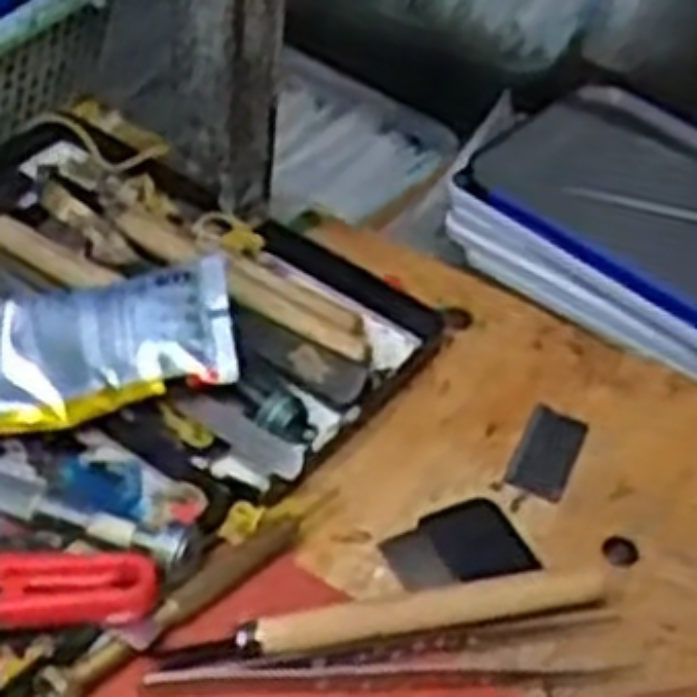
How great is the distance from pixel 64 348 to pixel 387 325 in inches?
4.60

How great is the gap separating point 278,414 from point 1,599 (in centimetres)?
11.1

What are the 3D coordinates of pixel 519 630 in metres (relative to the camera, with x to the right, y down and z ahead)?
(0.047, 0.079, 0.434)

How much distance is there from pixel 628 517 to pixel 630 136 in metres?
0.19

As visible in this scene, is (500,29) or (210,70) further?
(500,29)

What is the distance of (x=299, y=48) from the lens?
79.9cm

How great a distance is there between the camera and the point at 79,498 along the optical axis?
0.46 meters

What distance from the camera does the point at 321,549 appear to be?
455 millimetres

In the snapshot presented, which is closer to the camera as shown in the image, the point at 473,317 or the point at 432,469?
the point at 432,469

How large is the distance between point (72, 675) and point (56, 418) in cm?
8.9

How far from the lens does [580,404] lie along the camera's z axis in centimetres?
50.6

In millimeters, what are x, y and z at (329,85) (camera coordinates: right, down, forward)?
(-10, -134, 776)

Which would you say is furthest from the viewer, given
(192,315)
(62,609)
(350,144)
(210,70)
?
(350,144)

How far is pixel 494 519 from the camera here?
0.47 m

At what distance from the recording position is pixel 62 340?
1.498ft

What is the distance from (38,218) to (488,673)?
0.729ft

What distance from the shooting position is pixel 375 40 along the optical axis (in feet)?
2.68

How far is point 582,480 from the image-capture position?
1.582ft

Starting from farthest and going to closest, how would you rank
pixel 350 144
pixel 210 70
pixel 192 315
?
pixel 350 144 → pixel 210 70 → pixel 192 315

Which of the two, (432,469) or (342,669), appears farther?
(432,469)

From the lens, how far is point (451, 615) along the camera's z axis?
1.413 feet

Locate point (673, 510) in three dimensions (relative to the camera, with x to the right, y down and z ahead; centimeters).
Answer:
(10.0, 5.0, 48.0)

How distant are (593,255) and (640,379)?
0.06 metres
